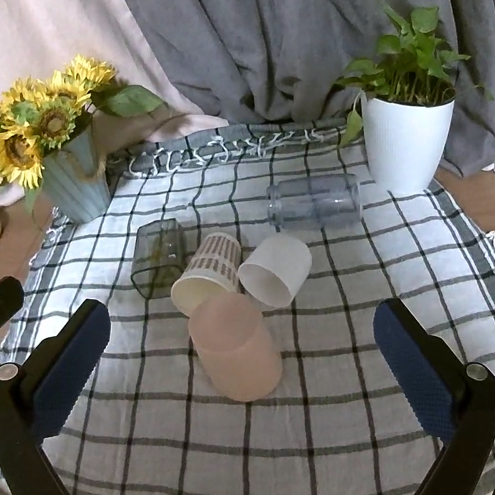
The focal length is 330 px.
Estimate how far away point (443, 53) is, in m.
0.368
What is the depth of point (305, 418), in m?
0.255
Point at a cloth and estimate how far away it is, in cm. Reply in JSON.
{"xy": [330, 455], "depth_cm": 22.2}
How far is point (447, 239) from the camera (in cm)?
37.4
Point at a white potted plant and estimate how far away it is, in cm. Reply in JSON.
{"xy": [413, 122], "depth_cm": 36.7}
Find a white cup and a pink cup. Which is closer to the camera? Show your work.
White cup: at (273, 274), depth ≈ 32.3 cm
Pink cup: at (237, 351), depth ≈ 22.5 cm
Compare the depths: 22.5 < 32.3
Answer: pink cup
